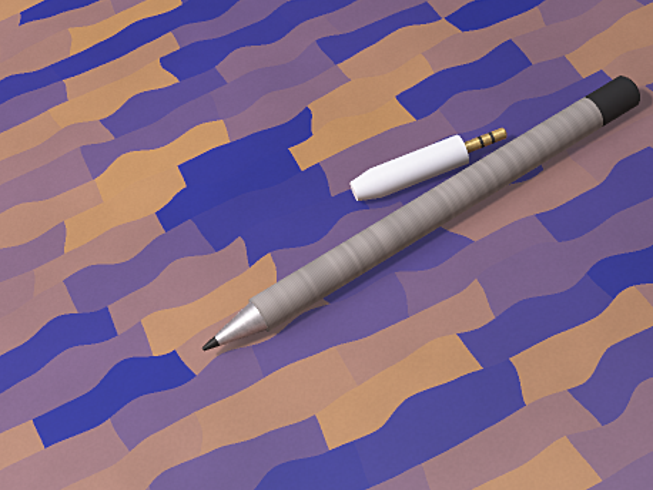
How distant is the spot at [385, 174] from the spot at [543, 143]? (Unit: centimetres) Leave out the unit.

4.6

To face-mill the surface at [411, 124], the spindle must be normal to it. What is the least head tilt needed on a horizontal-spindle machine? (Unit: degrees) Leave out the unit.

90

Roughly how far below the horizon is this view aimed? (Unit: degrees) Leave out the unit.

50

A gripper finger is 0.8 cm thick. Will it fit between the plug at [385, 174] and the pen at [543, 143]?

No.

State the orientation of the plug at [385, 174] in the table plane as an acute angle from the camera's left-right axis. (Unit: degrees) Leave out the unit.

20

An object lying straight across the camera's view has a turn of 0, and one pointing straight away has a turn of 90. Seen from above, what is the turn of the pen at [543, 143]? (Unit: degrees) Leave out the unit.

32

